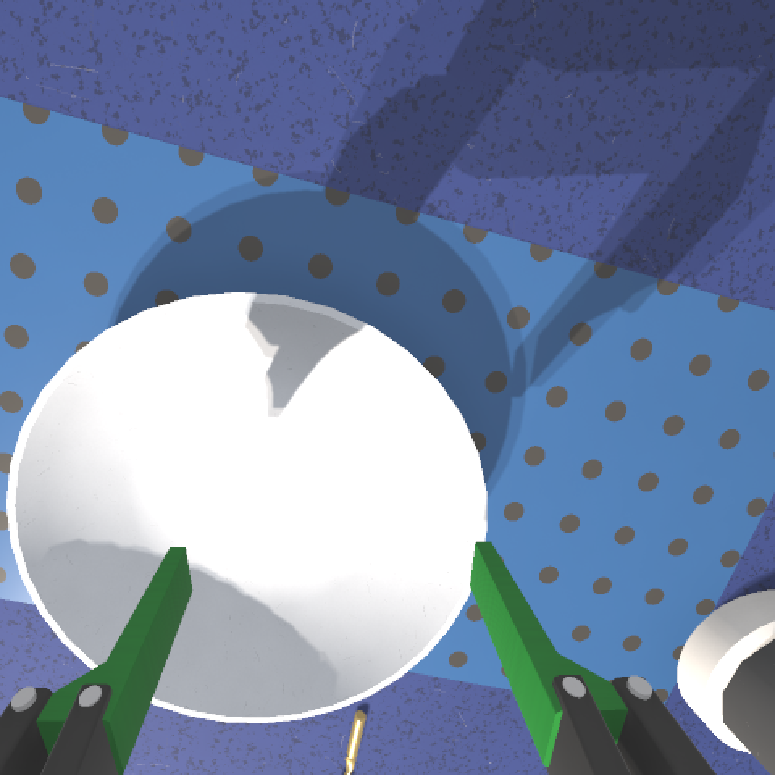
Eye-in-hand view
L/R offset to the bowl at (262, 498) from the tips, in cm? Use a full sentence.
Centering the tool tip on the bowl calls for a sideways translation of 3.2 cm to the left.
how far is the drill bit off the gripper centerline, left or right, in cm? Use a full sentence.
For the fingers to line up with the drill bit, the hand should shift 1.3 cm to the right.
To get the drill bit straight ahead of the gripper, up or down in its camera view? Use a full sentence.
In my own camera frame, to point at the drill bit I have to go down.
By how much should the gripper move forward to bring its tips level with the drill bit, in cm? Use a full sentence.
Along the gripper's pointing direction, the drill bit lies ahead of the fingertips by 3.5 cm.
